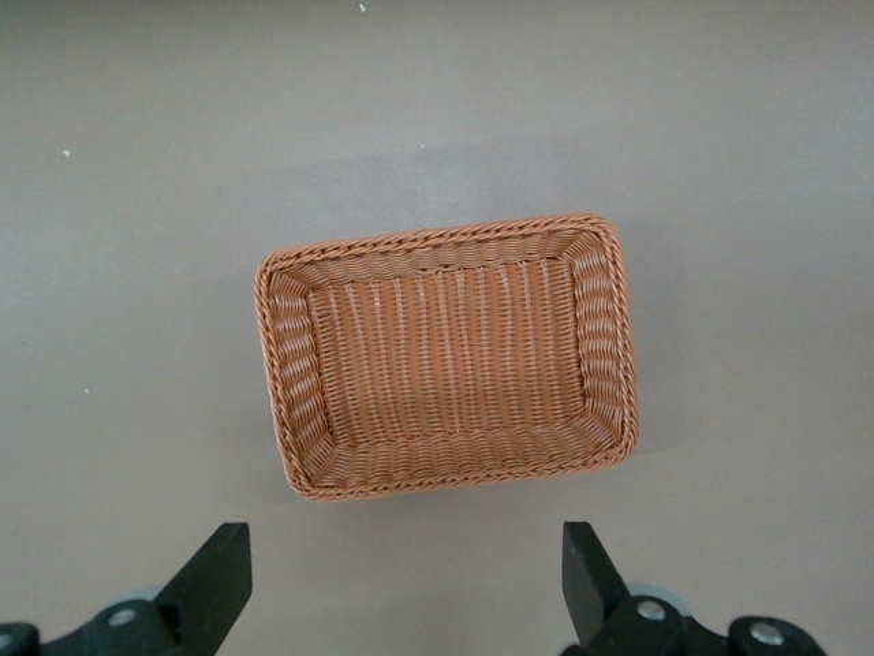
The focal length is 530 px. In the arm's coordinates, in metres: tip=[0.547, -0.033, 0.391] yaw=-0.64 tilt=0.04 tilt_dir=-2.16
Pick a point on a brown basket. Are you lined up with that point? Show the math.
Brown basket: pixel (454, 356)
Where the gripper would land: (430, 345)
Offset right in the image ≈ 0.024 m
Offset up in the image ≈ -0.011 m
Image right, in the arm's axes = (cos(yaw), sin(yaw)) = (cos(-0.64), sin(-0.64)) = (0.802, -0.597)
Image up, in the arm's axes = (-sin(yaw), cos(yaw)) = (0.597, 0.802)
Move = offset right * image right + offset up * image up = 0.024 * (0.802, -0.597) + (-0.011) * (0.597, 0.802) = (0.013, -0.023) m
Goal = tip + move = (0.547, -0.033) + (0.013, -0.023) = (0.560, -0.056) m
Distance to move = sqrt(0.013^2 + (-0.023)^2) = 0.026 m
Lined up (within 0.02 m)? 0.026 >= 0.02, so no
